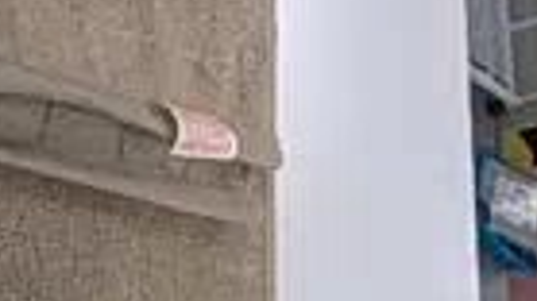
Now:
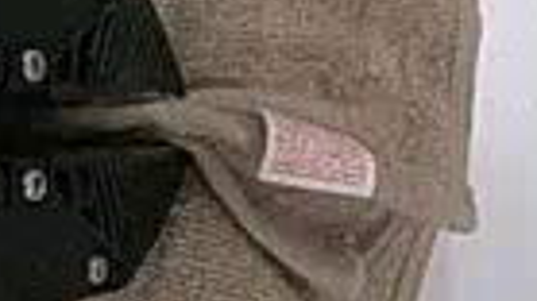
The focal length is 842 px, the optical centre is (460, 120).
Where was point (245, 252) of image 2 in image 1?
[141, 194]
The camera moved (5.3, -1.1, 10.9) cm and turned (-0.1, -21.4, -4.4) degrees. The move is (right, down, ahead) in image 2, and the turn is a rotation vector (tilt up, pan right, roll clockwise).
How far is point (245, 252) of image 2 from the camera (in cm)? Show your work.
In image 1: (141, 194)
Lens distortion: small
Without the rotation = (141, 194) rotated by (0.1, 21.4, 4.4) degrees = (465, 176)
Shift in x = 465 − 245 = 220 px
Pixels from centre = 465 − 460 = 5 px
Depth = (focal length × move right − pixels from centre × move ahead) ÷ shift = (842 × 5.3 − 5 × 10.9) ÷ 220 = (4462.6 − 54.5) ÷ 220 = 4408.1 ÷ 220 = 20.0 cm
